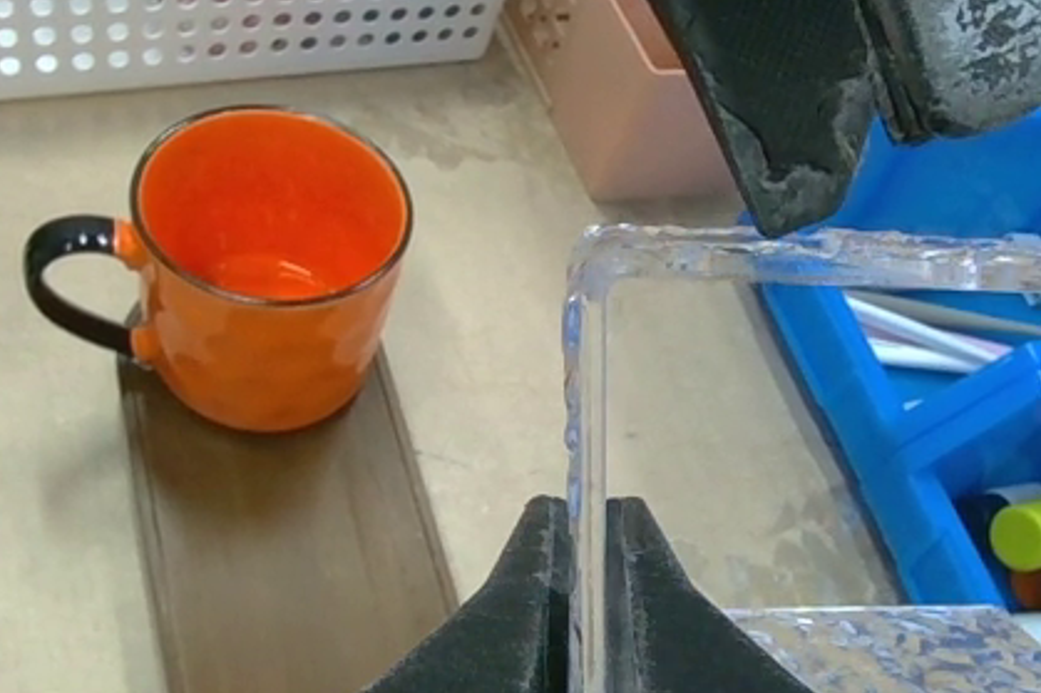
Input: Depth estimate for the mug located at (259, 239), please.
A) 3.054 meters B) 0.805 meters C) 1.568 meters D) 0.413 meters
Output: D)
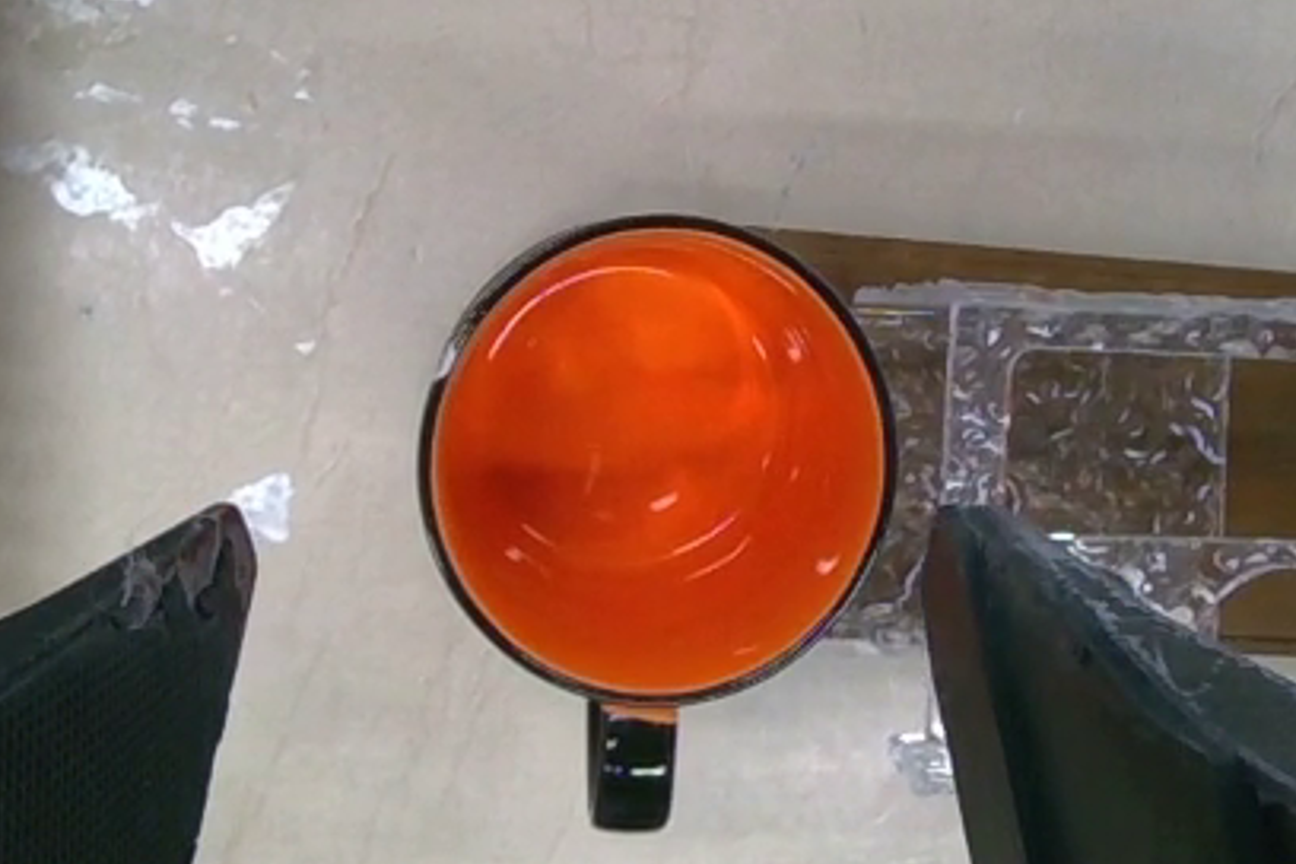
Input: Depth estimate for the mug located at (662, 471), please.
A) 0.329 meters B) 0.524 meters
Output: A)
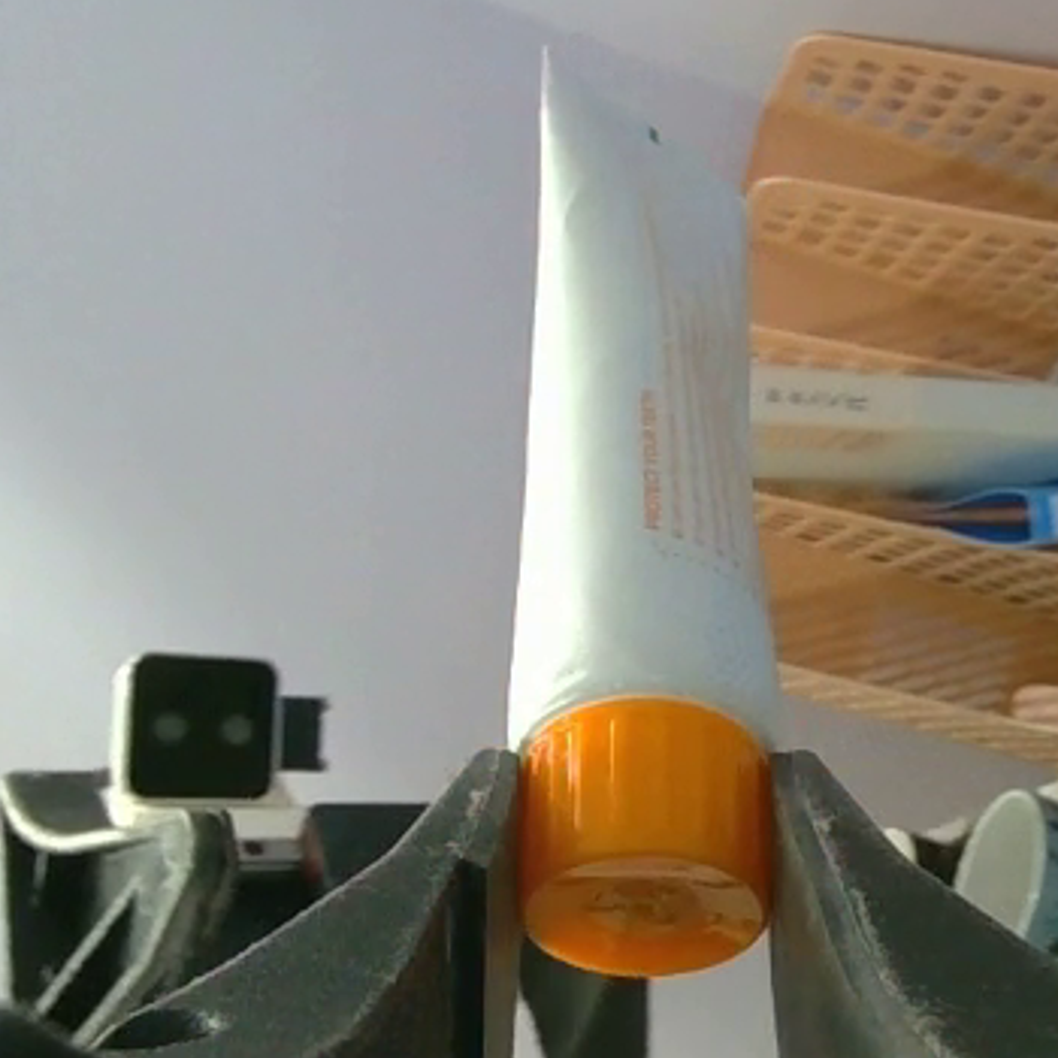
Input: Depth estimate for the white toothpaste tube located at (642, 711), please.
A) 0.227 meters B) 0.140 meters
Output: B)
